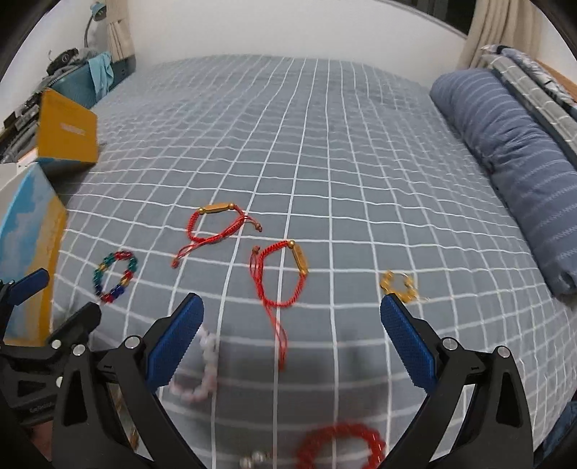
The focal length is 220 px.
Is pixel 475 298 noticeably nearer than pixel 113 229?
Yes

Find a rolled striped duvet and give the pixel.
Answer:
(512, 155)

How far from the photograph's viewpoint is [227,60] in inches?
28.44

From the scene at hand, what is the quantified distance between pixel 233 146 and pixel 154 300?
29.4cm

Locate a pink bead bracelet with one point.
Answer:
[202, 376]

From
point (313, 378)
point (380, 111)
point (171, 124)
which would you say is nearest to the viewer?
point (313, 378)

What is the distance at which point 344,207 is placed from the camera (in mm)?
278

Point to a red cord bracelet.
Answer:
(280,275)

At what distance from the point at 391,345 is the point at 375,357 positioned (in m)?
0.020

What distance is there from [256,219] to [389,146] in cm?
34.6

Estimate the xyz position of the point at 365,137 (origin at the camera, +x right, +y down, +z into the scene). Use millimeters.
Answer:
(156, -214, 434)

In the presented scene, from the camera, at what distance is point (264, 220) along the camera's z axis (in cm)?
25.6

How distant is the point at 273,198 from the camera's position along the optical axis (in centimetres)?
28.2

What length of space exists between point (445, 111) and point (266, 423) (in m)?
0.949

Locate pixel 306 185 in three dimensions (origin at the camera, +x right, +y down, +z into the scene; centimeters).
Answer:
(1.7, -6.9, 30.5)

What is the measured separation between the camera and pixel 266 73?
2.155 ft

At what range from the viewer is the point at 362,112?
0.529 metres

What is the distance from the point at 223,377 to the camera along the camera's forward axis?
0.146 m

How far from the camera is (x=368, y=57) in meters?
0.696

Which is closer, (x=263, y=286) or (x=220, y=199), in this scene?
(x=263, y=286)

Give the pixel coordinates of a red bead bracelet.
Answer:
(339, 447)
